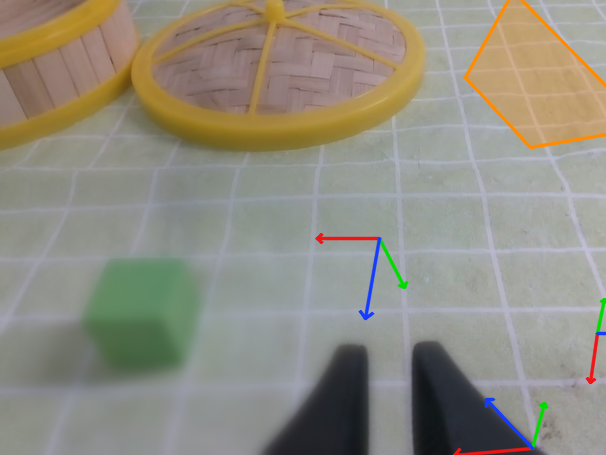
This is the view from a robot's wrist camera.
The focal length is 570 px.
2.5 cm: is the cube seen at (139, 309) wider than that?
yep
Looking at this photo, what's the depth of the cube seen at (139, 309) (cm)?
24
